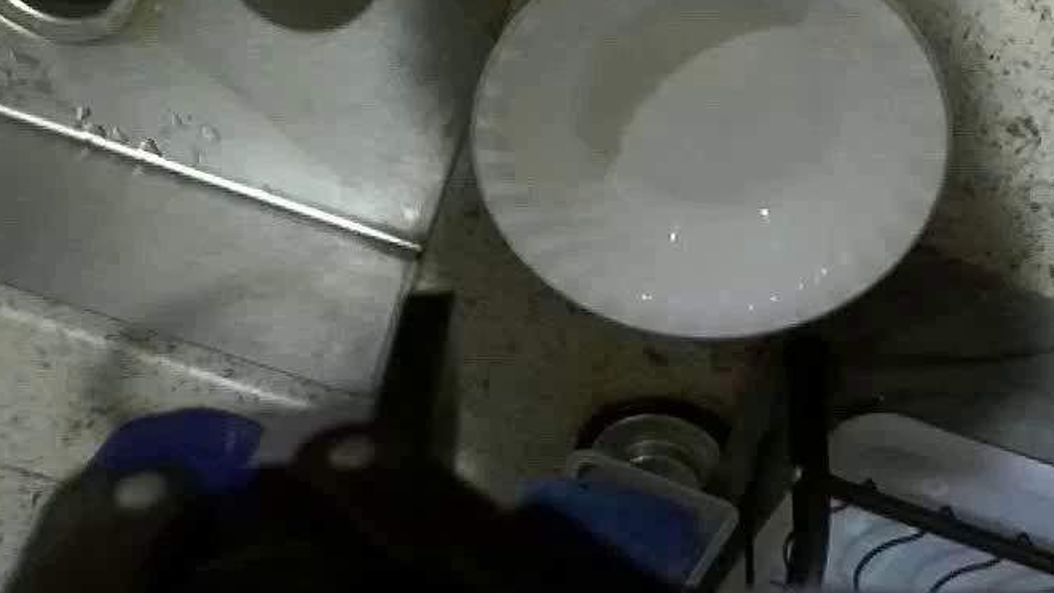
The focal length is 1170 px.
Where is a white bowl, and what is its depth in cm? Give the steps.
Location: (707, 126)
Edge pixels: (472, 133), (947, 133)
Size in the image = 947 - 472 = 475 px
Actual size: about 17.9 cm
Distance = focal length * actual size / size in the image = 1170 * 17.9 / 475 = 44.1 cm
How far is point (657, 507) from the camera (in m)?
0.507
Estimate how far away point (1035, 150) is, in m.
0.482
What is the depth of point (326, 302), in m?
0.658
